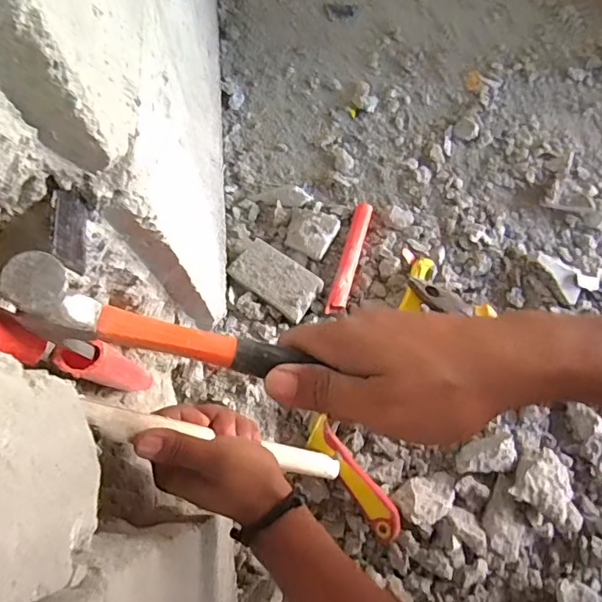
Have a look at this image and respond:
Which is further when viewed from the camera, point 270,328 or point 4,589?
point 270,328

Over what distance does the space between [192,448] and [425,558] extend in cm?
28.1

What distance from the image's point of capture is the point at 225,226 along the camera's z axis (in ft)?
1.94

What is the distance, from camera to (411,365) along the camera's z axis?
0.23 meters

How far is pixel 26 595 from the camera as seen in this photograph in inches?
4.66

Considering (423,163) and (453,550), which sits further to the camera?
(423,163)

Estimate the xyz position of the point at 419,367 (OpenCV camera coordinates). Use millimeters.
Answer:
(54, 30, 232)

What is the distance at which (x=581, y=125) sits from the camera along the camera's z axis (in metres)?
0.69

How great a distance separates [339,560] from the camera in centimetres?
33.1

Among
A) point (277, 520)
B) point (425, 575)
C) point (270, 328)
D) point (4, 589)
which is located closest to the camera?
point (4, 589)

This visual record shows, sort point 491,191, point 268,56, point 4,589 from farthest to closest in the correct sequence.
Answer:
point 268,56
point 491,191
point 4,589

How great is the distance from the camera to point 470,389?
22.9 cm

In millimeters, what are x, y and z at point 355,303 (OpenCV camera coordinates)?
(62, 1, 582)

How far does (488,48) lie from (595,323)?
2.067 feet

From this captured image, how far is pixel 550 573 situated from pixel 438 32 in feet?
2.32

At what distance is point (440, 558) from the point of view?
479 millimetres

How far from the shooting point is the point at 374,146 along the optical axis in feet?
2.20

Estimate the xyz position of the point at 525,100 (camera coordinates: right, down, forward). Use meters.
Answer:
(0.312, -0.283, 0.698)

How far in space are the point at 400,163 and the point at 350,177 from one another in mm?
71

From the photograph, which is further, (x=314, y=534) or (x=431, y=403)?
(x=314, y=534)

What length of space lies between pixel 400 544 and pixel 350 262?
0.29m

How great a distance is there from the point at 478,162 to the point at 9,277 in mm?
614

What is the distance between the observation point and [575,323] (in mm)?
246
